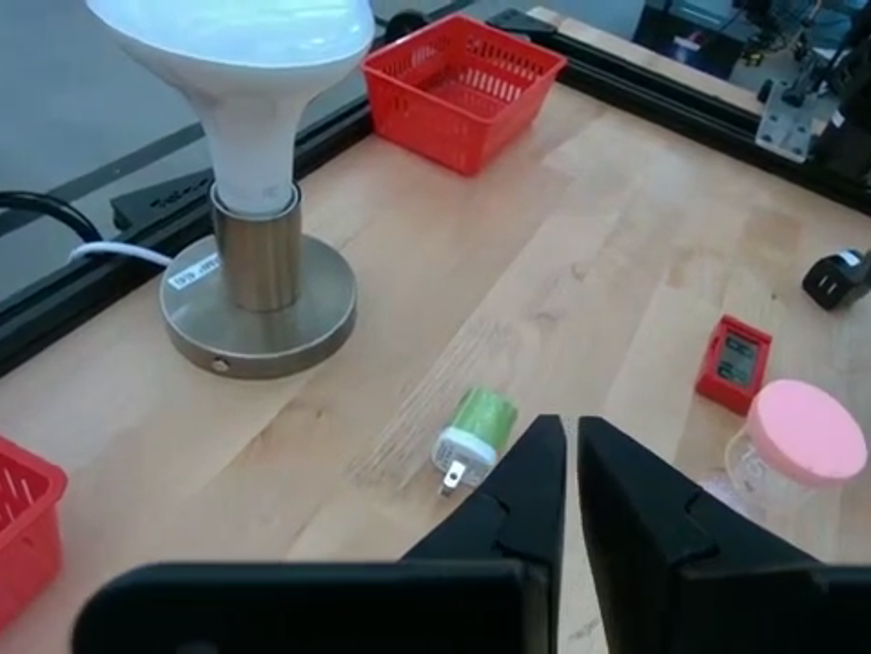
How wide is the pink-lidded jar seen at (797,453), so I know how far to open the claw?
52 millimetres

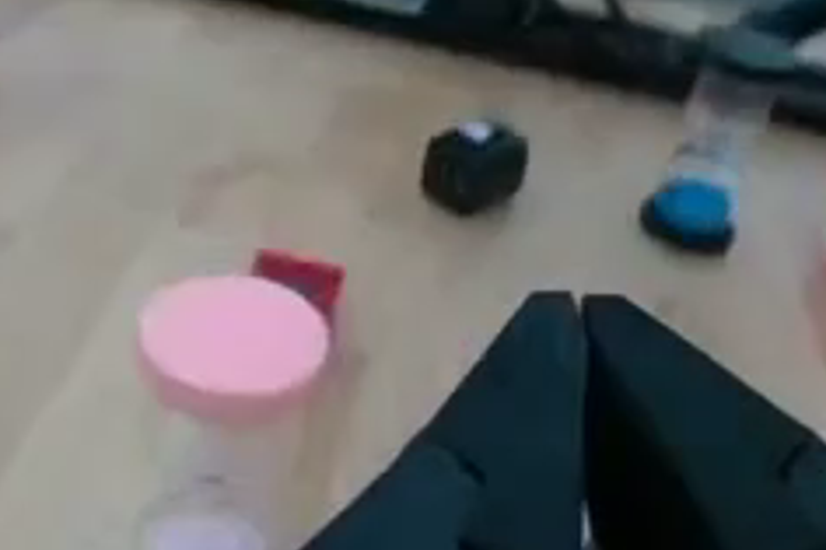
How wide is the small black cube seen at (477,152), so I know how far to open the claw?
45 millimetres

